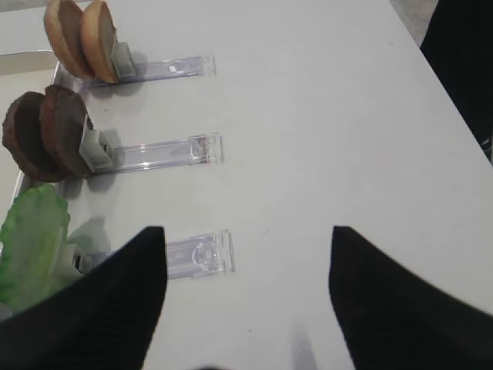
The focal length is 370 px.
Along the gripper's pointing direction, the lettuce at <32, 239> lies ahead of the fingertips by 0.13 metres.
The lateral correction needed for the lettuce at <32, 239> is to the left.
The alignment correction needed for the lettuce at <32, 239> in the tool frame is 0.15 metres left and 0.08 metres down.
